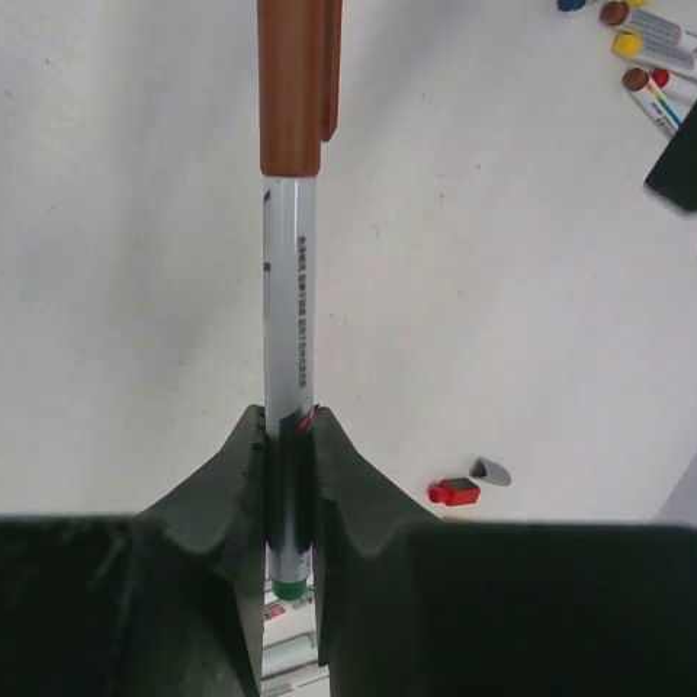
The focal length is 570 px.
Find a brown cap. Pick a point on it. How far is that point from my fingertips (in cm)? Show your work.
Where the fingertips would meet: at (291, 419), depth ~ 14.9 cm
Brown cap: at (299, 29), depth ~ 9.1 cm
Forward = object depth - fingertip depth = 9.1 - 14.9 = -5.8 cm
Right of the fingertips ~ 0.2 cm
Down from the fingertips ~ -7.0 cm
Straight-line distance = sqrt(forward**2 + right**2 + down**2) = sqrt((-5.8)**2 + 0.2**2 + (-7.0)**2) = 9.1 cm
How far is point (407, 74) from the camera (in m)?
0.233
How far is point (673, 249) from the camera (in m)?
0.385
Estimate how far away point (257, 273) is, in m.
0.231
